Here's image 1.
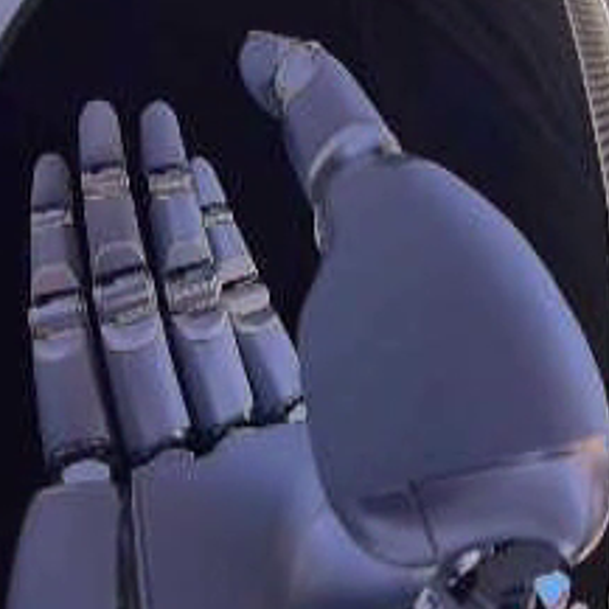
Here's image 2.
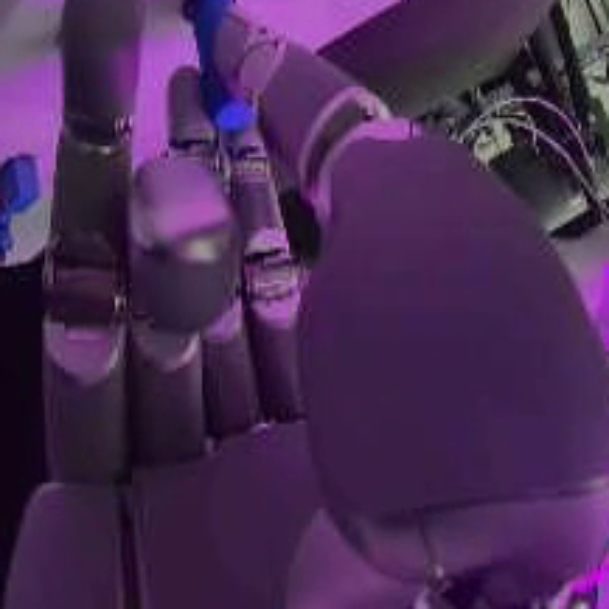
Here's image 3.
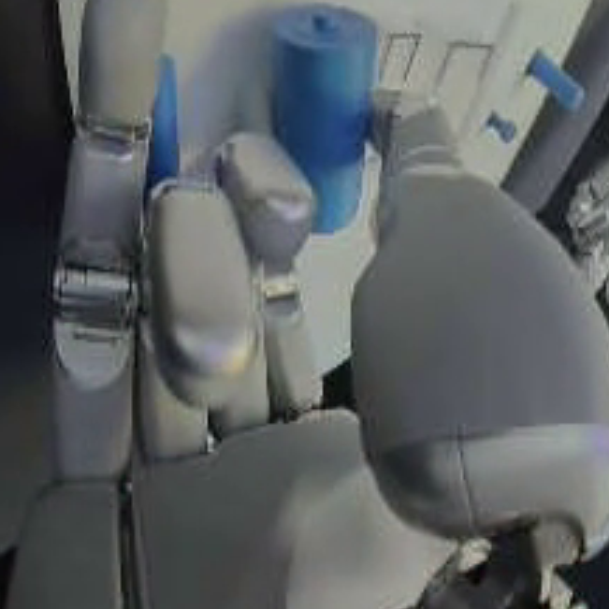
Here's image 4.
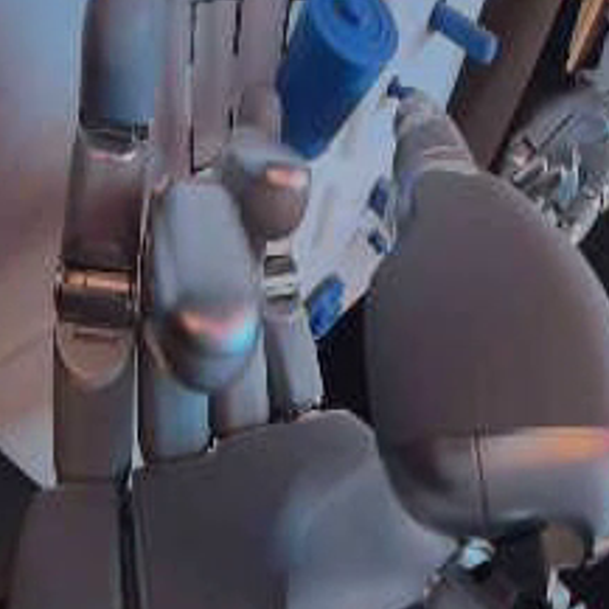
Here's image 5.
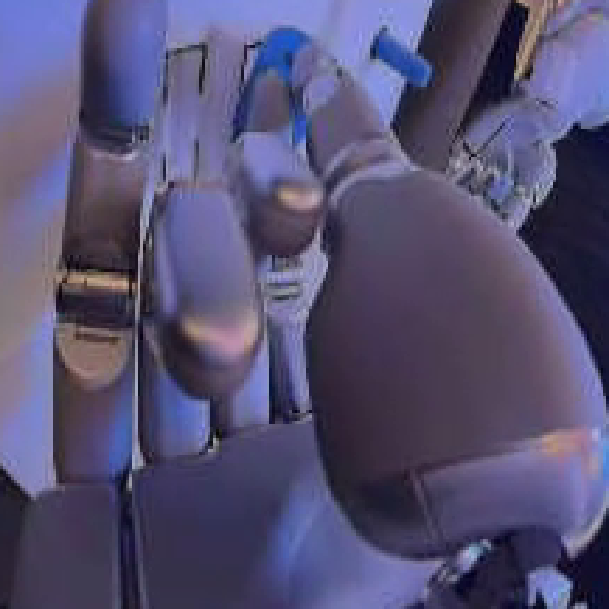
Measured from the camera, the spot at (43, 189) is 0.1 meters away.
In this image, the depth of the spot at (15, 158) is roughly 0.1 meters.
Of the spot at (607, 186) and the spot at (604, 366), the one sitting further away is the spot at (607, 186).
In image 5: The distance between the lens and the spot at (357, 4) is 0.2 meters.
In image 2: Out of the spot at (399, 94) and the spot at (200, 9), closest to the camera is the spot at (200, 9).
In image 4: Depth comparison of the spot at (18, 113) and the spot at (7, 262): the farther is the spot at (7, 262).
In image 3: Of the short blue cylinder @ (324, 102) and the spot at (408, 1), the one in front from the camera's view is the short blue cylinder @ (324, 102).
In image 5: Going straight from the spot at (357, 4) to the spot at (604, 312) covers 1.5 meters.
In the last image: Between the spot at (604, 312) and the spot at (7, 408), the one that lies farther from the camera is the spot at (604, 312).
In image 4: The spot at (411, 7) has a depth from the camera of 0.2 meters.
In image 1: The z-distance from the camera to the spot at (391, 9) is 0.8 meters.
